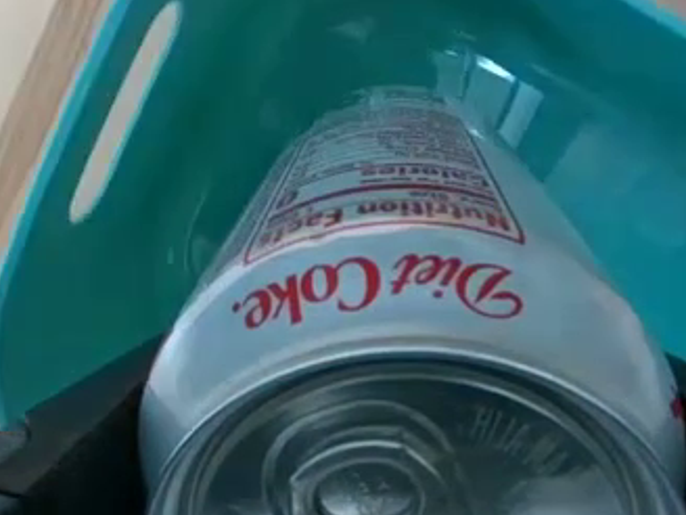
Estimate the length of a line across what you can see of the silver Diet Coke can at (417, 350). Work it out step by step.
True size ~ 5.3 cm
Edges: (159, 350), (657, 350)
Apparent size = 657 - 159 = 498 px
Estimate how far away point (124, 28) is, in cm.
11.1
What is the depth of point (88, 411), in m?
0.076
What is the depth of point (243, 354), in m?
0.065
